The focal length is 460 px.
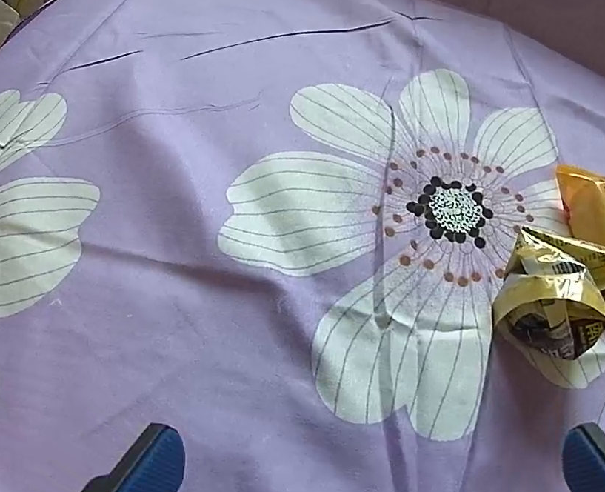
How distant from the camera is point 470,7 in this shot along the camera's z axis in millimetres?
412

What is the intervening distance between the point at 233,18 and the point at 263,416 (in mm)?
292

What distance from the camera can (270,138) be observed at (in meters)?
0.255

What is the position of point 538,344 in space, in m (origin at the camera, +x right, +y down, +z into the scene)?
(0.111, 0.046, 0.191)

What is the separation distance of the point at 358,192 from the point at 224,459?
151 millimetres

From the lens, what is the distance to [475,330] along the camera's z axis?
205 mm

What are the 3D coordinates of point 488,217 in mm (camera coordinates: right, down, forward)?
(108, -18, 251)

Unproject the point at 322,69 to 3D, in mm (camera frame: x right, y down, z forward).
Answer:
(10, -123, 300)

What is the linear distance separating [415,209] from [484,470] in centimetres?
14.1

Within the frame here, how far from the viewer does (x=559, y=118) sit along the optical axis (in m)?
0.324

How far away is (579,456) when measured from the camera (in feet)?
0.280

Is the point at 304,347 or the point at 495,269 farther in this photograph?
the point at 495,269

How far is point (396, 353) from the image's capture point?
19.4 cm

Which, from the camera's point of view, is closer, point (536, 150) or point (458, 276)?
point (458, 276)

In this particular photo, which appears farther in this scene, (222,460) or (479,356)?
(479,356)

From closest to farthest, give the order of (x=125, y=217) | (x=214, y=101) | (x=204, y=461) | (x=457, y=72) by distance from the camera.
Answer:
(x=204, y=461)
(x=125, y=217)
(x=214, y=101)
(x=457, y=72)

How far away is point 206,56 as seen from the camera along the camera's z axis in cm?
29.1

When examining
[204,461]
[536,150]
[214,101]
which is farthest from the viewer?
[536,150]

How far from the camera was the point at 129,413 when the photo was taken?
164mm

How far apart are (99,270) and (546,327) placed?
20.5cm

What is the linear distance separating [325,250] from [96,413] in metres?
0.128

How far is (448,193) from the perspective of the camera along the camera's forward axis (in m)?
0.256

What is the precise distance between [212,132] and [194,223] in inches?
2.52
